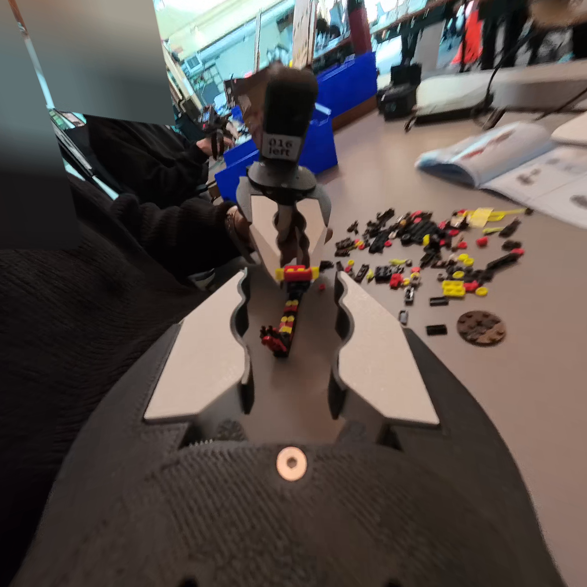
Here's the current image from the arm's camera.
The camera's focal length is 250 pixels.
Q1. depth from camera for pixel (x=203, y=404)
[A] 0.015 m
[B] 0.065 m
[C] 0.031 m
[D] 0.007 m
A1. [B]

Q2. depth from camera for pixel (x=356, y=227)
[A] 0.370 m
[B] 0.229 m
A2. [A]

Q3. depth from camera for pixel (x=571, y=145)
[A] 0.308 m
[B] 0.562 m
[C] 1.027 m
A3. [A]

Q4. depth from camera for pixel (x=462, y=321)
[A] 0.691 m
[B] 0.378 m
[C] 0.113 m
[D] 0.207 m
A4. [D]

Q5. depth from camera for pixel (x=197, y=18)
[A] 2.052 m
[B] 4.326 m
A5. [B]

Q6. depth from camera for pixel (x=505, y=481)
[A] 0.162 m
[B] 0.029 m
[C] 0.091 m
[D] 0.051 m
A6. [D]

